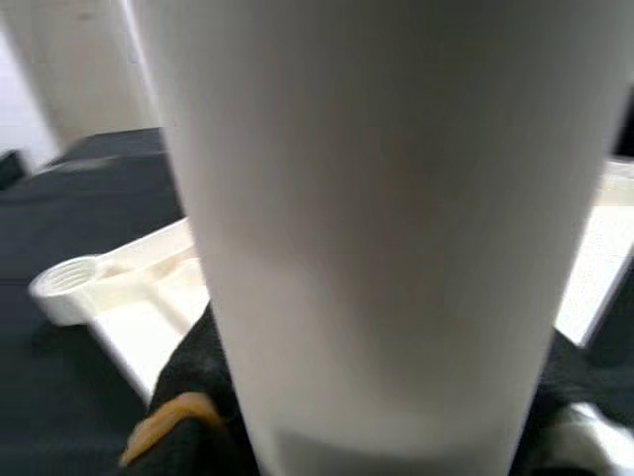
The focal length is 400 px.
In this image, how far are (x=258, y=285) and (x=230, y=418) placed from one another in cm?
2.3

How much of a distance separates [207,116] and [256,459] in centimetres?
5.4

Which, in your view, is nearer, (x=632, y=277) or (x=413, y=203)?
(x=413, y=203)

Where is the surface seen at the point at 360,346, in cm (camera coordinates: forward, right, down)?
(5.6, 0.6, 1.6)

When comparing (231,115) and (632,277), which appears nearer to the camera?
(231,115)

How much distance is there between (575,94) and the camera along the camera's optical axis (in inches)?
1.62

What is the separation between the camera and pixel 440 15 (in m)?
0.037

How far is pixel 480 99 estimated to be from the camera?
40 millimetres

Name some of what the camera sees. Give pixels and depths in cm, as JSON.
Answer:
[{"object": "long white plastic table leg", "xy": [368, 227], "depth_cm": 4.7}]

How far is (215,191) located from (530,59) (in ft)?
0.124

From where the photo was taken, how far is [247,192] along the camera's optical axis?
0.161ft

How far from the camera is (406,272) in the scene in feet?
0.162

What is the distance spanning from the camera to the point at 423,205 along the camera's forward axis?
4.5cm

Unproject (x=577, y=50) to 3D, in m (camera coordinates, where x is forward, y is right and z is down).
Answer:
(0.039, 0.025, -0.018)

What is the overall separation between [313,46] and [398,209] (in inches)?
0.77

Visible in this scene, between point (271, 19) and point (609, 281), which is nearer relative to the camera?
point (271, 19)

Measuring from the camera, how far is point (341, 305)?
0.053 meters

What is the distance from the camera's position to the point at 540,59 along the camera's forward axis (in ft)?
0.127
